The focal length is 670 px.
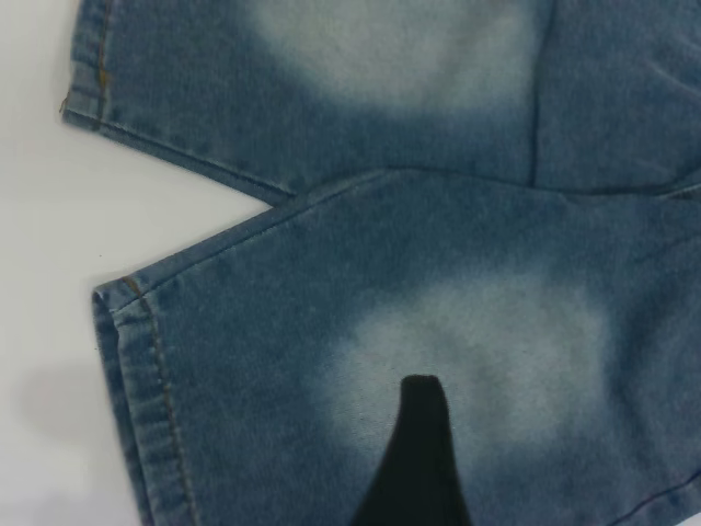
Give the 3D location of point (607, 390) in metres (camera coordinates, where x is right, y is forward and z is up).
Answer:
(0.108, 0.292, -0.052)

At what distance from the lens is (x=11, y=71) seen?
233mm

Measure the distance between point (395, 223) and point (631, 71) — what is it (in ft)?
0.413

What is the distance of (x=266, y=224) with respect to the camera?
25.7 cm

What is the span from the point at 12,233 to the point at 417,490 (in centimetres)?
19.7

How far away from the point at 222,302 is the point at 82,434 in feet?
0.218

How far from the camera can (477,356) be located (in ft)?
0.910

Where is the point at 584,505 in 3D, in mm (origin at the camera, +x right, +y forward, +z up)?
(95, 286, -99)

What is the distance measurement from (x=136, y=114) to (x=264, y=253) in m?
0.068

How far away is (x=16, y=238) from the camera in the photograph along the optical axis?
0.234 meters

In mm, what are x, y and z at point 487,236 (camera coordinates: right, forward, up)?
(53, 276, 14)

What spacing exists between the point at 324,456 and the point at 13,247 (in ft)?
0.448

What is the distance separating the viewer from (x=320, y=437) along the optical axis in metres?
0.263

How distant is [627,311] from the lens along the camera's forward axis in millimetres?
297

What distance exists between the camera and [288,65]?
0.847 ft

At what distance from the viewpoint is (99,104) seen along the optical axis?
24.0 cm

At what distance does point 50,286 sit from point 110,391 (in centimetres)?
4.3

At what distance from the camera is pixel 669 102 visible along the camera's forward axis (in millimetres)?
298
